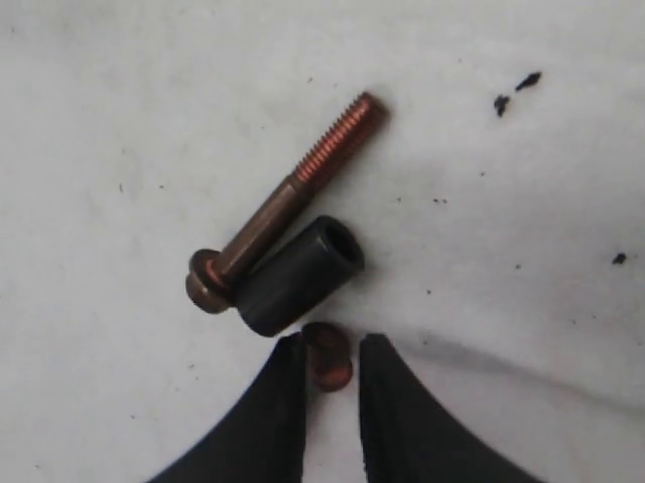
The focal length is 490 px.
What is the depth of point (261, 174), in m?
0.134
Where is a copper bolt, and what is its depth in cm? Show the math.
Location: (330, 356)
Edges: (323, 322), (336, 390)
Span in pixels = √((336 - 323)² + (390 - 322)²) = 69 px
Physical span ≈ 1.8 cm
Distance from the camera = focal length · physical span / span in pixels = 490 · 1.8 / 69 = 12.8 cm
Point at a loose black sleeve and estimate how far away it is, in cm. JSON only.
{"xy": [300, 277], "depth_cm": 12.1}
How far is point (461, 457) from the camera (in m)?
0.070
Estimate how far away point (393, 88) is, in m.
0.116
